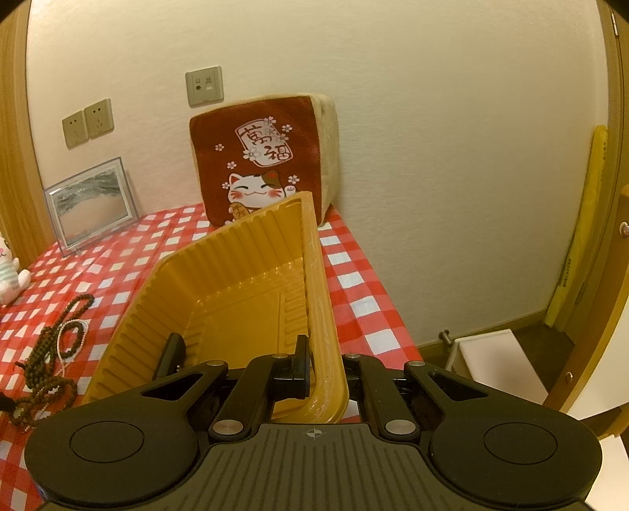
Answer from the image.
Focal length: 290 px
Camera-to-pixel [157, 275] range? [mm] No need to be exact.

Approximately 305 mm

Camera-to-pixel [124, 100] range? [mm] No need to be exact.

Approximately 503 mm

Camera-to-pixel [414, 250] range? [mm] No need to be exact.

Approximately 849 mm

